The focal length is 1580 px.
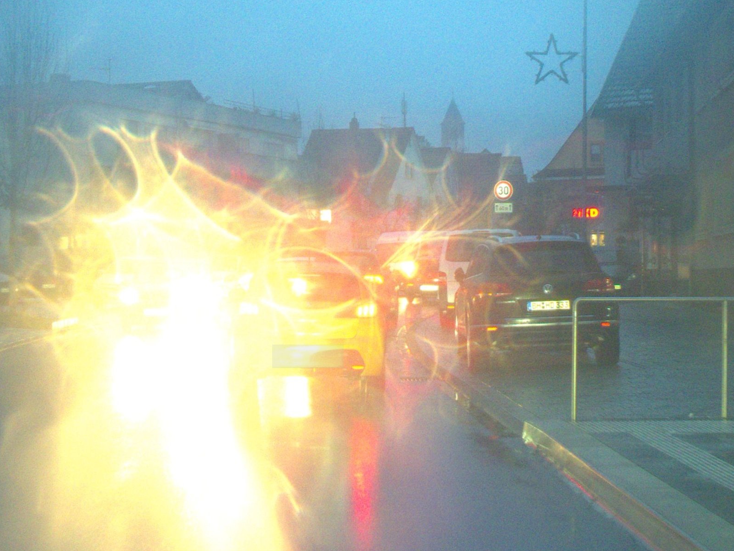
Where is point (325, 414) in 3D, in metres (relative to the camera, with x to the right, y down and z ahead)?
(-0.42, 1.42, 16.25)

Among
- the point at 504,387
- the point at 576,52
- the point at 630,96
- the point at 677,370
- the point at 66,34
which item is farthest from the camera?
the point at 630,96

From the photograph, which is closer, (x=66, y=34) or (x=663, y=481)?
(x=663, y=481)

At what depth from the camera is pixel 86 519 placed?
9007 millimetres

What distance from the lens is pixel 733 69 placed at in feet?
113

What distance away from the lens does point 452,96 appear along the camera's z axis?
4759cm

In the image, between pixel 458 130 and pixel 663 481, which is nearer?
pixel 663 481

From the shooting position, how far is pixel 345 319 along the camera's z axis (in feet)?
53.6

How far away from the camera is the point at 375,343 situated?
16.4 metres

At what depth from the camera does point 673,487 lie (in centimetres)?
934

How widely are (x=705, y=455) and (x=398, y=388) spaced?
228 inches

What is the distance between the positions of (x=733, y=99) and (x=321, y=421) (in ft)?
66.1

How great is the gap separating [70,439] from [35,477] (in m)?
2.30

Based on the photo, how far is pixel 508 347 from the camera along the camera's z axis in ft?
64.5

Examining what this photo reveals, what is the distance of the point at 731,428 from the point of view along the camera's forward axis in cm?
1255

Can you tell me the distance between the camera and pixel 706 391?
1683 centimetres

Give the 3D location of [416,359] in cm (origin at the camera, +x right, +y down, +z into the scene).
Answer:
(51, 86, 1621)

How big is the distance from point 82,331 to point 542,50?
1983cm

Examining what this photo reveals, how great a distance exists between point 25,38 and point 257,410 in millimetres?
19589

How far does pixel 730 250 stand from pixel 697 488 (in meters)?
25.9

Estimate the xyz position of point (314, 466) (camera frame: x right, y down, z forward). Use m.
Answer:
(-0.54, 1.95, 16.25)

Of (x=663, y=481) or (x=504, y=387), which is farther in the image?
(x=504, y=387)

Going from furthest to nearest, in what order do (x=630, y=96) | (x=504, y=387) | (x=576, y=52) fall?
1. (x=630, y=96)
2. (x=576, y=52)
3. (x=504, y=387)
